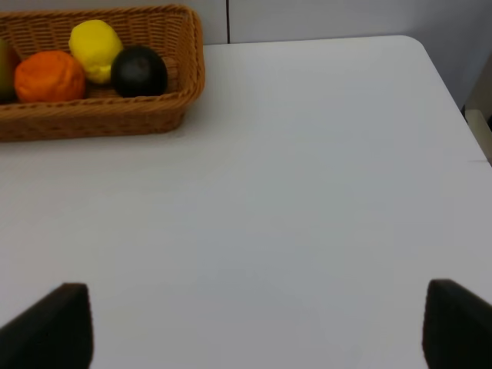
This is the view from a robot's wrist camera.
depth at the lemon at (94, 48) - 52.9 centimeters.
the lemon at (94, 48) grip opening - 5.5 centimeters.
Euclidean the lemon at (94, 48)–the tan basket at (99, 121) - 9.4 centimeters.
